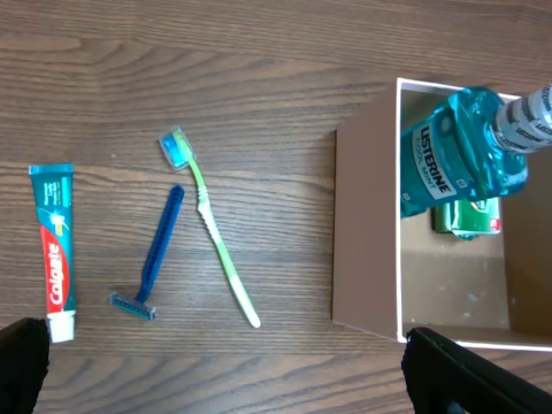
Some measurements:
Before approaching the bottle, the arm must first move 15.9 centimetres to the right and 0.1 centimetres up.
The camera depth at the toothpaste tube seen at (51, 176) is 31.3 centimetres.
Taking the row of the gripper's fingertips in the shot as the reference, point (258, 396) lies below it.
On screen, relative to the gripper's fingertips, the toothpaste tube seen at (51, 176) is higher.
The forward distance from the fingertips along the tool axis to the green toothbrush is 25.2 centimetres.
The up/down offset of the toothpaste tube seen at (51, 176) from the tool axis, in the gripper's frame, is 4.2 centimetres down.
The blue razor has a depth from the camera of 30.8 centimetres.
